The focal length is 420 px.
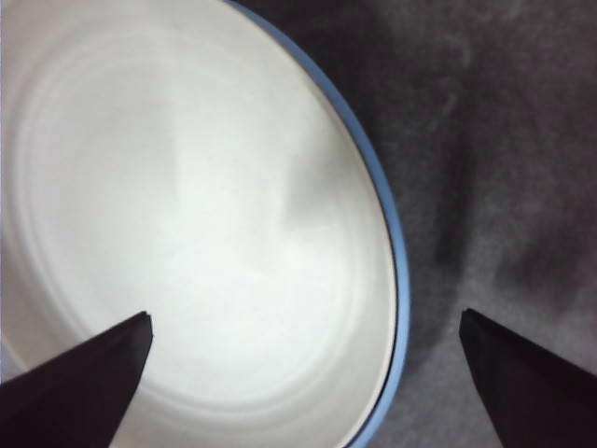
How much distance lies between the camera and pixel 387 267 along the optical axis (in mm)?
135

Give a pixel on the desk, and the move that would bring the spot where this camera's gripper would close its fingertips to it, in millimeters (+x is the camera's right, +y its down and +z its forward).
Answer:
[494, 140], offset (55, -54, 3)

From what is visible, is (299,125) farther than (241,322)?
No

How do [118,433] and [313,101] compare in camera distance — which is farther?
[118,433]

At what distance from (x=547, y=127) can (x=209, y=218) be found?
126 millimetres

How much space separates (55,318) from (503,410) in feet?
0.709

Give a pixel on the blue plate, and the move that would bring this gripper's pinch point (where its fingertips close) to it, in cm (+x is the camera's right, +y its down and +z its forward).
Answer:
(402,289), offset (2.7, -1.0, -0.1)

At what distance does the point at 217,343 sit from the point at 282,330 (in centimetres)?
3.7

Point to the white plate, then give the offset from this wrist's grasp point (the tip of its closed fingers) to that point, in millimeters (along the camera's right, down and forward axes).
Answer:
(187, 215), offset (-52, -33, 59)

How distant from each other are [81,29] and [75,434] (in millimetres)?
145

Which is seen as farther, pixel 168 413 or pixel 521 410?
pixel 168 413

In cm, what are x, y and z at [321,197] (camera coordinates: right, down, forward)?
(0.6, -0.9, 15.5)

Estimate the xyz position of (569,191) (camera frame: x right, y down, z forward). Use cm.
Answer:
(7.5, -0.9, 12.0)

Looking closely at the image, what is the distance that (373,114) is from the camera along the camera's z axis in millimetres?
141

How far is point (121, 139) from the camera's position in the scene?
0.605 ft

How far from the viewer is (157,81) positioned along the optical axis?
16.8 cm

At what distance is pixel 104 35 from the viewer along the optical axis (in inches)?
6.35

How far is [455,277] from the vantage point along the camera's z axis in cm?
14.1

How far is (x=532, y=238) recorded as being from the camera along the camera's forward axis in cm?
12.8

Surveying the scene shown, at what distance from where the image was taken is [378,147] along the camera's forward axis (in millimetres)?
143
